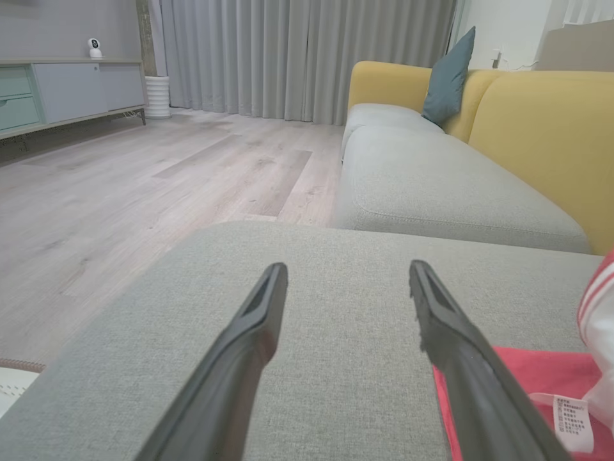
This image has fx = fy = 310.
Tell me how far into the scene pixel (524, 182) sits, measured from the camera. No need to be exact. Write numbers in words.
Ninety-four centimetres
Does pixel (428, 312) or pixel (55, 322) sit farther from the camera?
Pixel (55, 322)
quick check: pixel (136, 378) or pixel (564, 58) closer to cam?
Pixel (136, 378)
